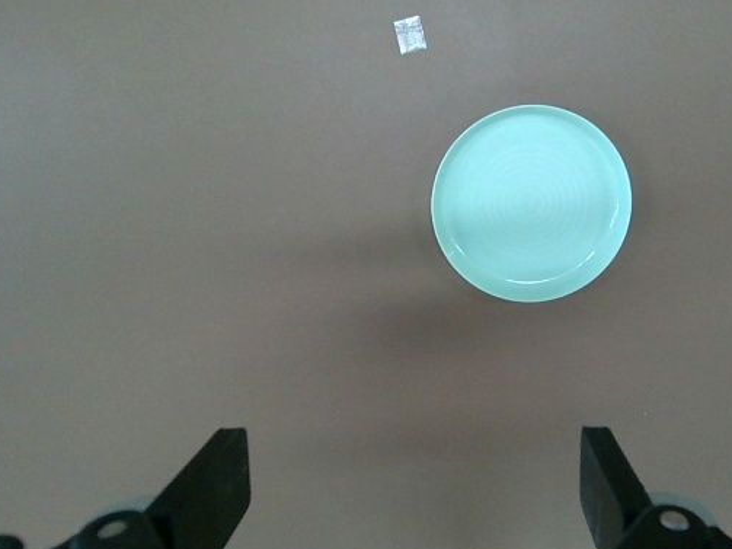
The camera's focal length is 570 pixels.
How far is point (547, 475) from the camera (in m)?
0.594
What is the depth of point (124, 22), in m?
0.507
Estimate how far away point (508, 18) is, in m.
0.500
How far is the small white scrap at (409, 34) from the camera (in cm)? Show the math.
Actual span ≈ 3.0 cm
Edge pixels: (406, 17), (413, 52)
Apparent span = √((413 − 406)² + (52 − 17)²) = 36 px
Distance from the camera = focal length × actual span ÷ apparent span = 570 × 3.0 ÷ 36 = 47.5 cm
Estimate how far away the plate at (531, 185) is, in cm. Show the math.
Actual span ≈ 18.4 cm
Edge pixels: (431, 203), (630, 203)
Apparent span = 630 − 431 = 199 px
Distance from the camera = focal length × actual span ÷ apparent span = 570 × 18.4 ÷ 199 = 52.7 cm
